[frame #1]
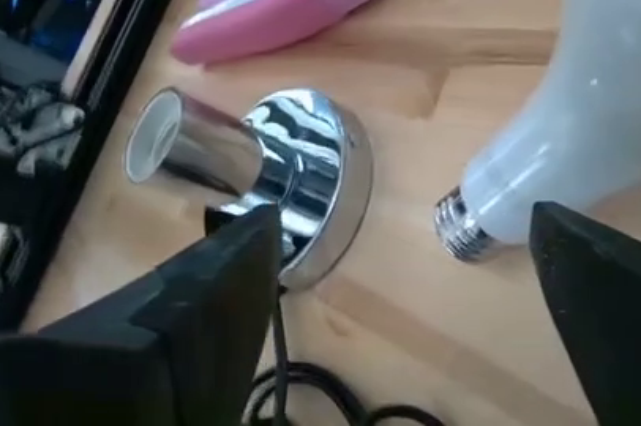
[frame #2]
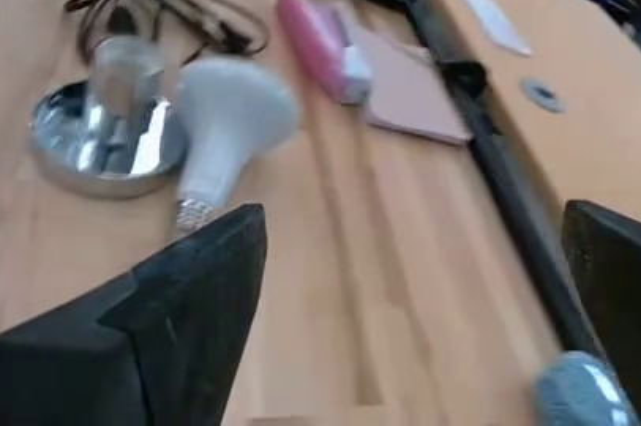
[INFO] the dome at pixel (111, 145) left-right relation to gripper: left
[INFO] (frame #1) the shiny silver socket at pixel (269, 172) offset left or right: left 5 cm
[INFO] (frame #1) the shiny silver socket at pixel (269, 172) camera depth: 22 cm
